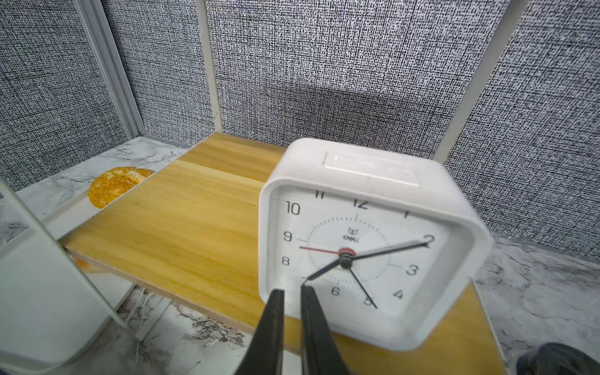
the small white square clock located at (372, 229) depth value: 0.095 m
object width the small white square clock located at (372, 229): 0.087 m
